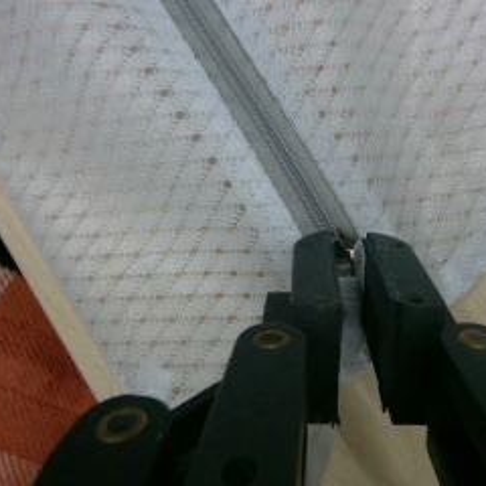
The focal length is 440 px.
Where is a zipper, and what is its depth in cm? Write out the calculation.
Position in the image: (278, 146)
Endpoints: (244, 129), (280, 107)
Size in the image = sqrt((280 - 244)^2 + (129 - 107)^2) = 42 px
Physical size: about 1.1 cm
Depth = focal length * physical size / size in the image = 440 * 1.1 / 42 = 11.5 cm
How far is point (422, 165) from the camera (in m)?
0.13
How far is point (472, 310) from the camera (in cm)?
12.6
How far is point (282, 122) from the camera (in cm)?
11.2
